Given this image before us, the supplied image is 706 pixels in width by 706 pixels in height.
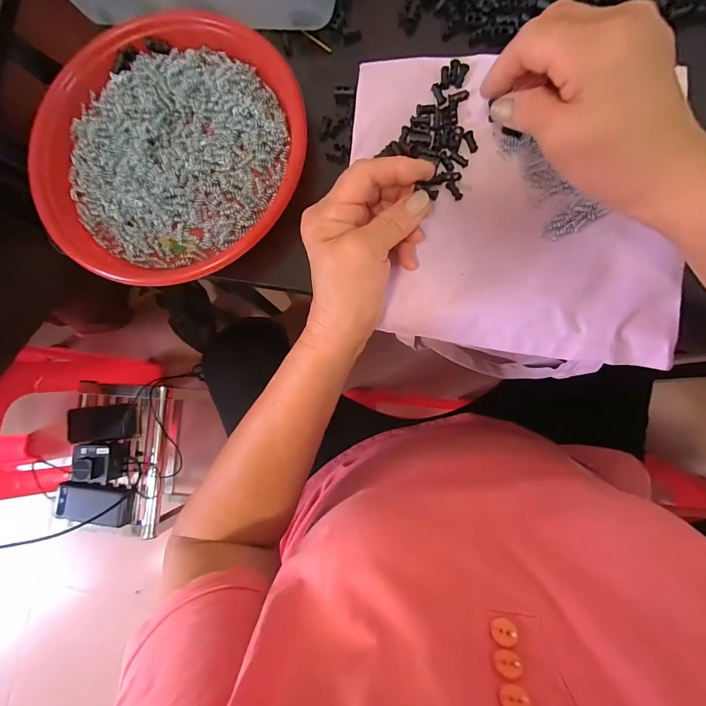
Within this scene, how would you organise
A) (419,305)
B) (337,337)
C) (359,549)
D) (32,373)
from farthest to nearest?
(32,373), (419,305), (337,337), (359,549)

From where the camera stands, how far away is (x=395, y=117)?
1.005 ft

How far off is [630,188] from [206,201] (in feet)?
1.014

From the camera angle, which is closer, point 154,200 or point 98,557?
point 154,200

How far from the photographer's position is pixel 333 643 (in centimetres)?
17.6

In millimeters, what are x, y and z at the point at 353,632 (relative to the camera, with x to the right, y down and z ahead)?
(0, 140, 177)

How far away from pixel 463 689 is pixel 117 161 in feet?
1.432

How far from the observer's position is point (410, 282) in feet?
0.961

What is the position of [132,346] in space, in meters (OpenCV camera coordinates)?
(-0.747, -0.023, 1.223)

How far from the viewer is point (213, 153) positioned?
31.7cm

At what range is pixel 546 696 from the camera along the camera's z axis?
15.1cm

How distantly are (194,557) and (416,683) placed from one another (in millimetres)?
193

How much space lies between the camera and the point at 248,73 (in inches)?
12.64

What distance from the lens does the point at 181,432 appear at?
0.990m

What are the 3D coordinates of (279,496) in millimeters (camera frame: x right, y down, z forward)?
(-61, 120, 299)

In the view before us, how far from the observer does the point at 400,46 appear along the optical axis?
328 mm

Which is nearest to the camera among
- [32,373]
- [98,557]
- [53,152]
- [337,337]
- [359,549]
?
[359,549]

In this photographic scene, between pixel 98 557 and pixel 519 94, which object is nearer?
pixel 519 94

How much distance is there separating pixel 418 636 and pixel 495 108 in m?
0.315

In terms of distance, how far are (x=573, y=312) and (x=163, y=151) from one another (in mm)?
369

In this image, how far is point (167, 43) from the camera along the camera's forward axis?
0.330m

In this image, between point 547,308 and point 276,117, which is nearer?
point 547,308

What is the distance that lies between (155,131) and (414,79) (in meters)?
0.228
